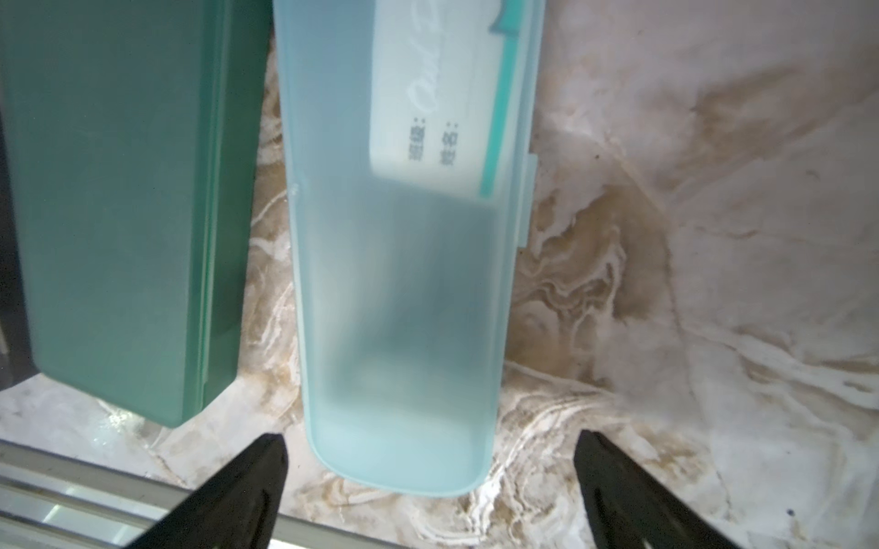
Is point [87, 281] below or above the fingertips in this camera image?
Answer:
Above
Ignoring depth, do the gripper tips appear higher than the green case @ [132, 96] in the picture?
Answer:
No
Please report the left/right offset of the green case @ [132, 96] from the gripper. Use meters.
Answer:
0.087 meters to the left
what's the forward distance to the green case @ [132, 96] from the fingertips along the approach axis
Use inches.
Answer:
Around 1.4 inches
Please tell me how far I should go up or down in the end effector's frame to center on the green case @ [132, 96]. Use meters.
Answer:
0.091 meters up
